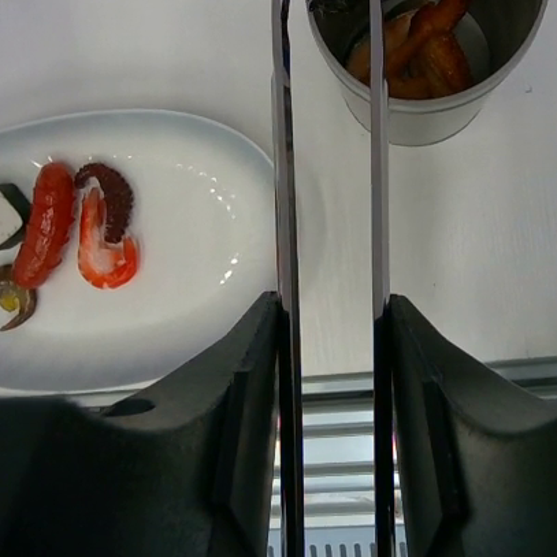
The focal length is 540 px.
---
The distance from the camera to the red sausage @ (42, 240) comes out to 38.1 cm.
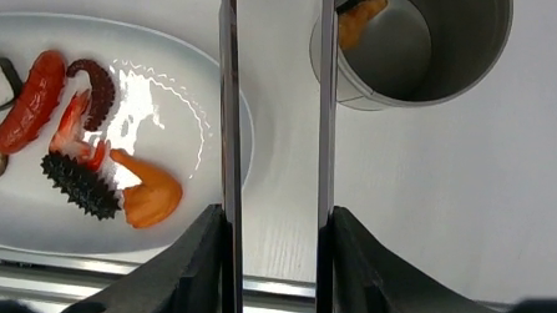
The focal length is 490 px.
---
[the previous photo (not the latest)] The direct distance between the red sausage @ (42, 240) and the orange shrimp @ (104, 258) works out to 4.3 cm.
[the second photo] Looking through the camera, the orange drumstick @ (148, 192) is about 40.3 cm away.
